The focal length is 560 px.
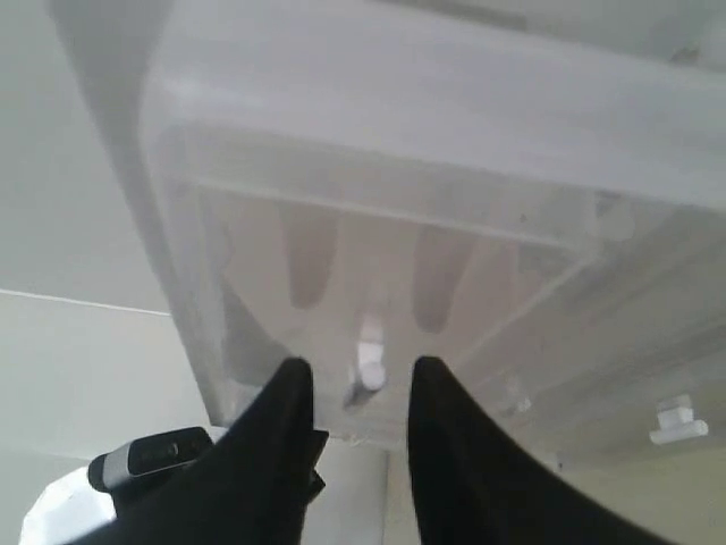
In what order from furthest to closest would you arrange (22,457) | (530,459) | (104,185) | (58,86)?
(22,457), (104,185), (58,86), (530,459)

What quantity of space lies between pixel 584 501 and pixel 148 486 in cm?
36.8

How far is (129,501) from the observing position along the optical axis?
368mm

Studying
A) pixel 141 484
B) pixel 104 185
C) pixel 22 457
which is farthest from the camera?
pixel 22 457

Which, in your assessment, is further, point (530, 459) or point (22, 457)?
point (22, 457)

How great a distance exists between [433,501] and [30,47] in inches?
20.68

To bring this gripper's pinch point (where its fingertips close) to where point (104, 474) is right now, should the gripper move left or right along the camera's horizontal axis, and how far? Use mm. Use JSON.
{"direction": "left", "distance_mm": 166}

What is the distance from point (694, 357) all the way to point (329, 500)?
808 mm

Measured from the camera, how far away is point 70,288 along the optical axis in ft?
3.029

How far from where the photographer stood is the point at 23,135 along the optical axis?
587mm

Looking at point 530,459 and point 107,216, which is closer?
point 530,459

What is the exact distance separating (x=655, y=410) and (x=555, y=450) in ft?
0.485

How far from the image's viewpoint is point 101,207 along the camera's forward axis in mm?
695

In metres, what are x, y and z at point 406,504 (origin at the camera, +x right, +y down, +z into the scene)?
(0.062, 0.352, 0.775)

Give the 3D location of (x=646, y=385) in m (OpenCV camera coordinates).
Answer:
(0.107, 0.051, 0.212)

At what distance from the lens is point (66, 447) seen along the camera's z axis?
0.866 meters

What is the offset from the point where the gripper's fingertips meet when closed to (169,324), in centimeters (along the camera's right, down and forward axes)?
(-33.2, 9.9, 85.4)

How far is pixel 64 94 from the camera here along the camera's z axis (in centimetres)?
52.6

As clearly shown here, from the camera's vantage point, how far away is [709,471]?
0.257 metres

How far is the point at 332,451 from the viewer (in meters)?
0.926

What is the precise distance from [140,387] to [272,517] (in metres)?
0.932

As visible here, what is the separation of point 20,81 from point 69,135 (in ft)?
0.248

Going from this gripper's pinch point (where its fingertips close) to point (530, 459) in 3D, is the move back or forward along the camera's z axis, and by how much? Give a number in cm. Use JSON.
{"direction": "back", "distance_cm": 4.0}

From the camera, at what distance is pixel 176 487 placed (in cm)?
7.1

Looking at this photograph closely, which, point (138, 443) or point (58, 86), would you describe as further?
point (58, 86)

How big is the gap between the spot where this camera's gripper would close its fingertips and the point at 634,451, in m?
0.254

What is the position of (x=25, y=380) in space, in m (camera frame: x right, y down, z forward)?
(-0.534, 0.210, 0.897)
